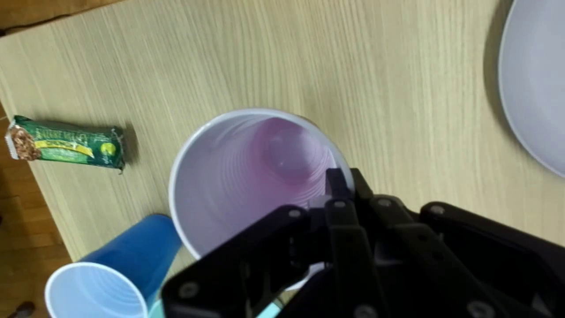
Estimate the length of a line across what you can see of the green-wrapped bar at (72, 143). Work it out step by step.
Physical size ≈ 12.8 cm
Opposite edges: (5, 134), (124, 150)
Size in the image = √((124 − 5)² + (150 − 134)²) = 120 px
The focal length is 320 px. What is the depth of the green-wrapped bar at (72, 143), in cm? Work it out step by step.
Distance from the camera = focal length × physical size / size in the image = 320 × 12.8 / 120 = 34.1 cm
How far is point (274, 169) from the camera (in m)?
0.259
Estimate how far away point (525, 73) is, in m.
0.294
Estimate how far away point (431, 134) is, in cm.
32.2
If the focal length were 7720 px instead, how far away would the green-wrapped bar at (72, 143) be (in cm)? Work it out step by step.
Distance from the camera = focal length × physical size / size in the image = 7720 × 12.8 / 120 = 823.5 cm
